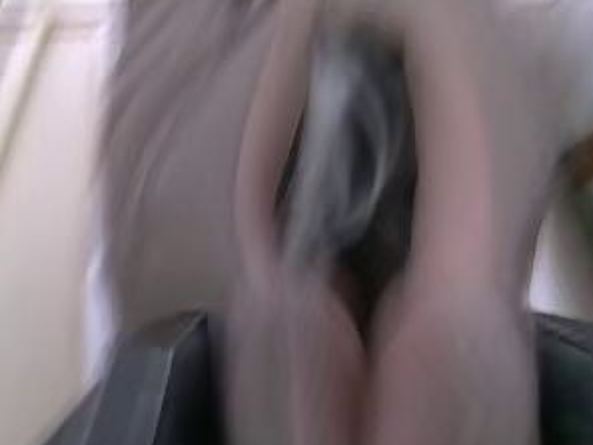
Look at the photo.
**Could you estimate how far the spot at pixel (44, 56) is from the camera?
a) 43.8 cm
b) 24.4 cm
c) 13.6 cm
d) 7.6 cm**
b) 24.4 cm

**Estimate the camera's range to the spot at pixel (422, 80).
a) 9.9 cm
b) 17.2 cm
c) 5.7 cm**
a) 9.9 cm

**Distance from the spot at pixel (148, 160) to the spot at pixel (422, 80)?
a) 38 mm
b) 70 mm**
a) 38 mm

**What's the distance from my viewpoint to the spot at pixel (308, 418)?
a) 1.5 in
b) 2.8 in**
b) 2.8 in

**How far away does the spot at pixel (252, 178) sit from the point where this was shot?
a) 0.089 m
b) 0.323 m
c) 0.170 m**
a) 0.089 m

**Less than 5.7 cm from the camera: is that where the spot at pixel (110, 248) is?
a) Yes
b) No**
b) No

